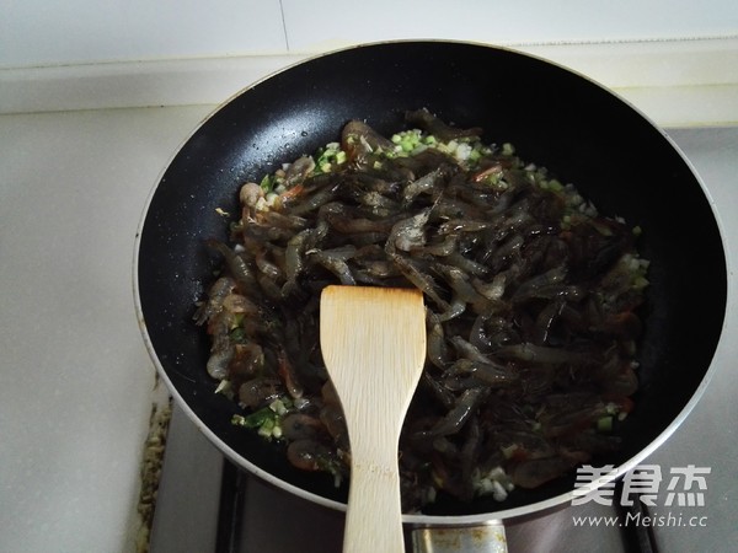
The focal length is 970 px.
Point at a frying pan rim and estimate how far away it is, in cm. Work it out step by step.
Pixel: (418, 516)
Opposite edges: (133, 280), (718, 344)
Apparent span = √((718 - 133)² + (344 - 280)²) = 588 px
Physical span ≈ 25.8 cm
Depth = focal length × physical span / apparent span = 970 × 25.8 / 588 = 42.6 cm
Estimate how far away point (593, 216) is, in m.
0.581
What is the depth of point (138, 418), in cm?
55.7
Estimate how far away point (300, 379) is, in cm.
51.4
